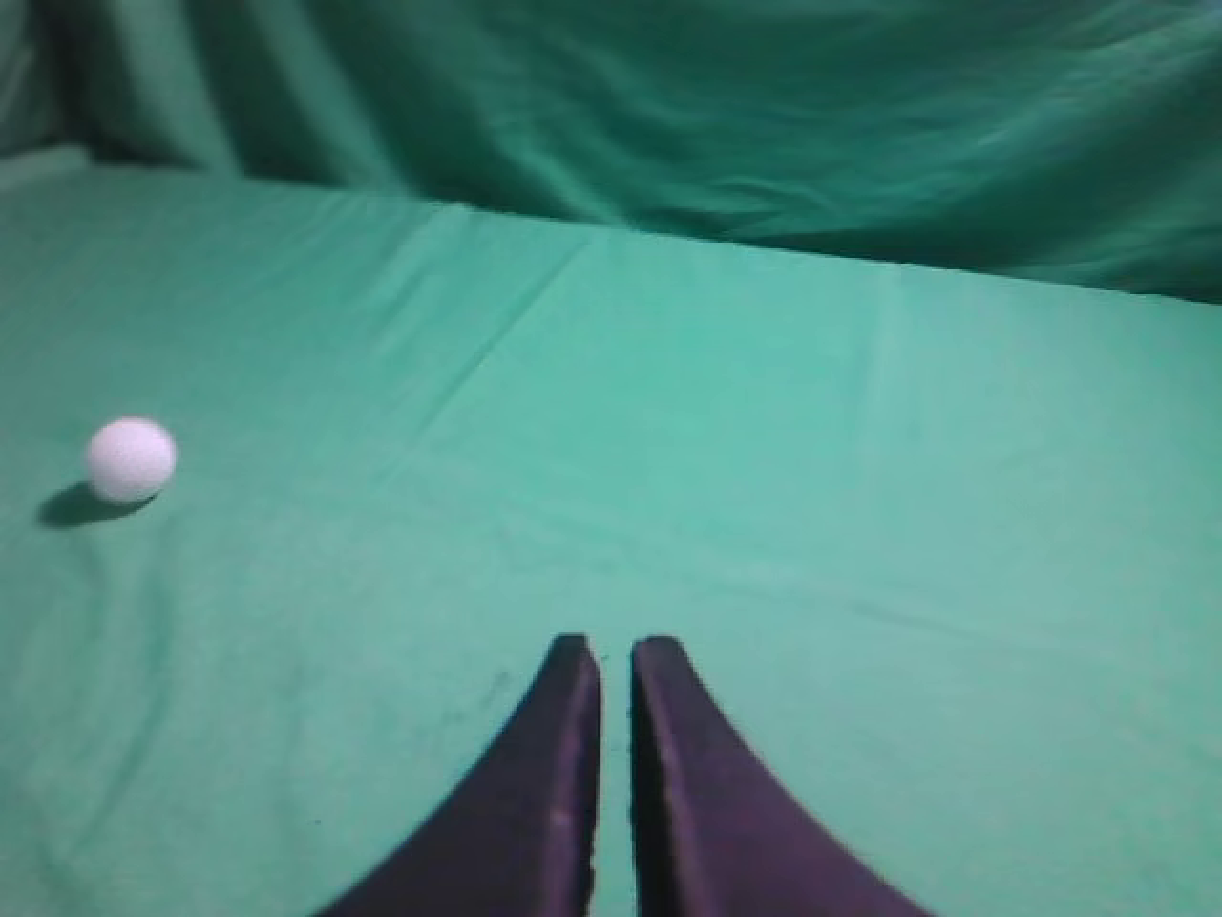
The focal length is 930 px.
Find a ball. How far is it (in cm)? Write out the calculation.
Pixel: (134, 453)
Opposite edges: (131, 417), (131, 503)
Size in pixels = 503 − 417 = 86 px
Real size ≈ 4.3 cm
Depth = focal length × real size ÷ size in pixels = 930 × 4.3 ÷ 86 = 46.5 cm
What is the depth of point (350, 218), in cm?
79.6
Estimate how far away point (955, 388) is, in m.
0.559
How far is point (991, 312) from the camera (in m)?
0.632
